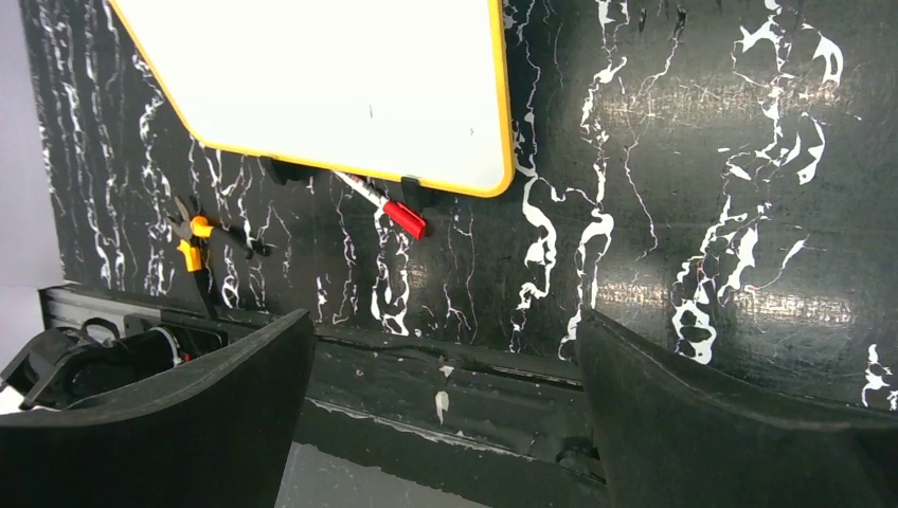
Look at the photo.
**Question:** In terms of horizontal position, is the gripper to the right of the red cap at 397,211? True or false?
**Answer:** True.

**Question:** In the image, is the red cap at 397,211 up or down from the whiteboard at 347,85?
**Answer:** Down.

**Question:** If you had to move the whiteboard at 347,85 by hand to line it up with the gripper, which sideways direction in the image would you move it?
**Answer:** Right.

